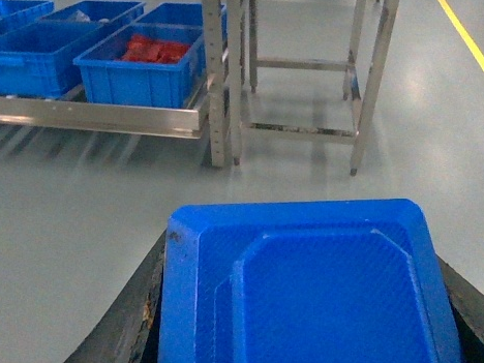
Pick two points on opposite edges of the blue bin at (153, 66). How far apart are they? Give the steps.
True size ≈ 40.5 cm
Edges: (74, 61), (198, 69)
Size in the image = √((198 − 74)² + (69 − 61)²) = 124 px
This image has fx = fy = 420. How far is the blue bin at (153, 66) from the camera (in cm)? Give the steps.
Depth = focal length × true size / size in the image = 420 × 40.5 / 124 = 137.2 cm
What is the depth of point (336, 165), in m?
1.692
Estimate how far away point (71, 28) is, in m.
1.752
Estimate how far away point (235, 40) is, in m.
1.354
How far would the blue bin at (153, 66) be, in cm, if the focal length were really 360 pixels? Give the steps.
Depth = focal length × true size / size in the image = 360 × 40.5 / 124 = 117.6 cm
